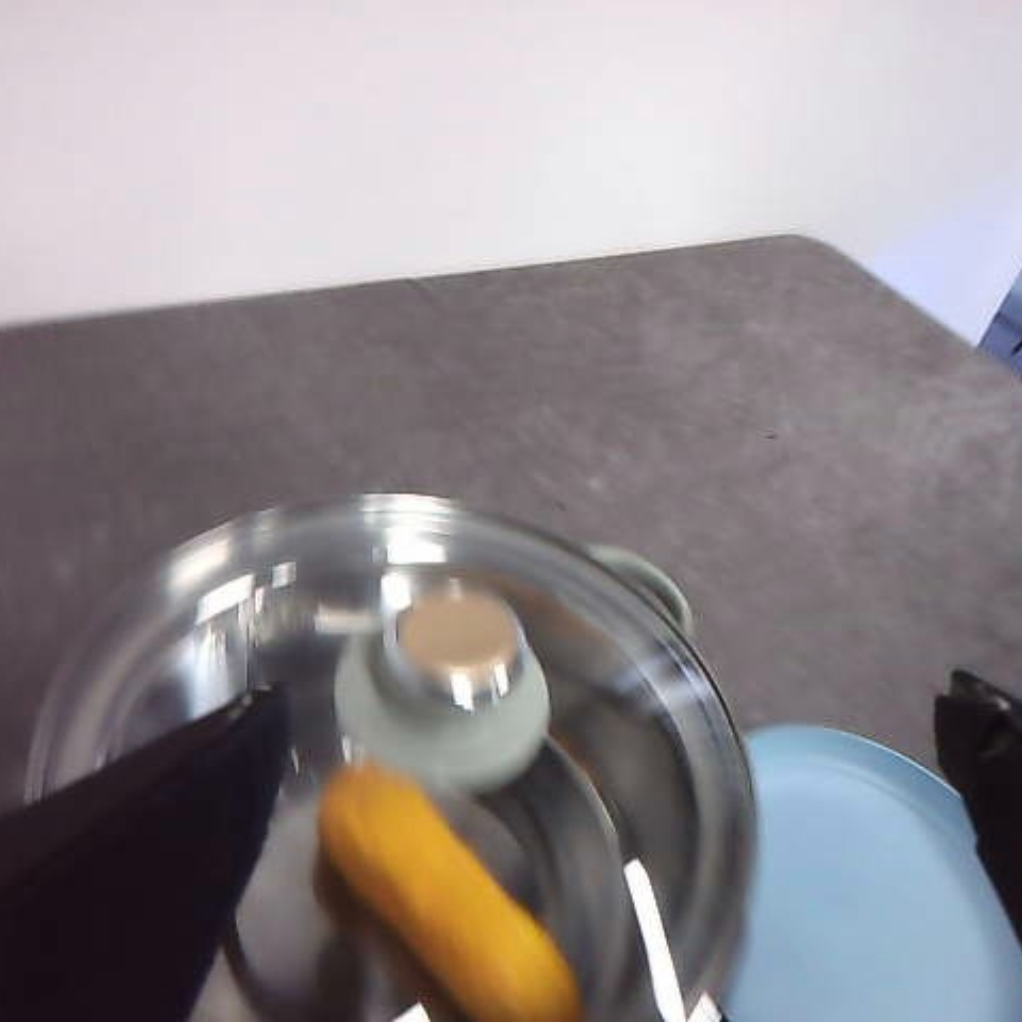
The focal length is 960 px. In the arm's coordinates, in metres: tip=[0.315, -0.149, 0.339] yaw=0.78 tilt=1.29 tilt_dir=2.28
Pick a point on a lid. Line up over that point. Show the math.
Lid: at (439, 639)
Where the gripper would land: below the image
Error right in the image ~ -0.027 m
Error up in the image ~ 0.135 m
Image right, in the arm's axes = (cos(yaw), sin(yaw)) = (cos(0.78), sin(0.78)) = (0.711, 0.703)
Image up, in the arm's axes = (-sin(yaw), cos(yaw)) = (-0.703, 0.711)
Move = error right * image right + error up * image up = -0.027 * (0.711, 0.703) + 0.135 * (-0.703, 0.711) = (-0.114, 0.077) m
Target = tip + move = (0.315, -0.149) + (-0.114, 0.077) = (0.201, -0.072) m
Length of the move = sqrt((-0.114)**2 + 0.077**2) = 0.138 m
Lined up already (within 0.02 m)? 0.138 >= 0.02, so no
